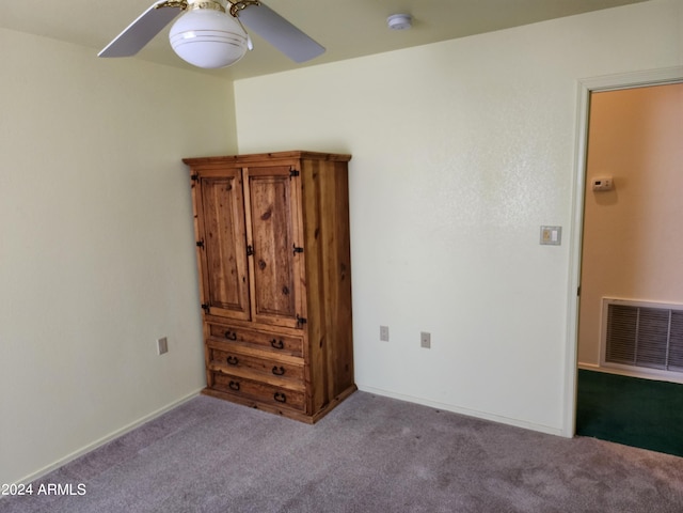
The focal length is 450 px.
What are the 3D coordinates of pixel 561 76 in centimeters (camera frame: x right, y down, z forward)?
(118, -96, 242)

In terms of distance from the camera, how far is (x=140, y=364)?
2.94 meters

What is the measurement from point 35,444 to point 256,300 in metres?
1.41

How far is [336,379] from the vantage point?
316 cm

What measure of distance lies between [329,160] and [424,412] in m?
1.77

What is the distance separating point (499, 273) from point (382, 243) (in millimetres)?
785

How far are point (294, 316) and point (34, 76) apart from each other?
1.91 metres

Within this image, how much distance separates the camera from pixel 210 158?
2975 mm

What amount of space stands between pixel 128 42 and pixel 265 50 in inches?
55.9

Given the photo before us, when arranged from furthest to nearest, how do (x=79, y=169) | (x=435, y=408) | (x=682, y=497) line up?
(x=435, y=408)
(x=79, y=169)
(x=682, y=497)

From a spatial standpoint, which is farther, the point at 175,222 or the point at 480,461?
the point at 175,222

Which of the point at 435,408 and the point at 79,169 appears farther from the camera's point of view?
the point at 435,408

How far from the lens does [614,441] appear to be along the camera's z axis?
2.60 meters

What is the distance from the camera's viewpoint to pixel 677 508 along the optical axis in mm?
2047

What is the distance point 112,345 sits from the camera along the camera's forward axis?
2.76m

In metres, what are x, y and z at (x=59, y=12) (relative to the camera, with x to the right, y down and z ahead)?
(-1.27, -1.10, 2.04)

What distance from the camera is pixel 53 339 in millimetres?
2463

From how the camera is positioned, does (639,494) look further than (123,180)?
No

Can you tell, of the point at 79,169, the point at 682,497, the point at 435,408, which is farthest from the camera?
the point at 435,408

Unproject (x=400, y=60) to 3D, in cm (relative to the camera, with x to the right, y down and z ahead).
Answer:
(37, -122, 283)

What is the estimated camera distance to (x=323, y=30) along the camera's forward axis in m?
2.41

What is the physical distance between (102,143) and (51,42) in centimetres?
56

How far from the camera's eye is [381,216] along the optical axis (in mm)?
3053
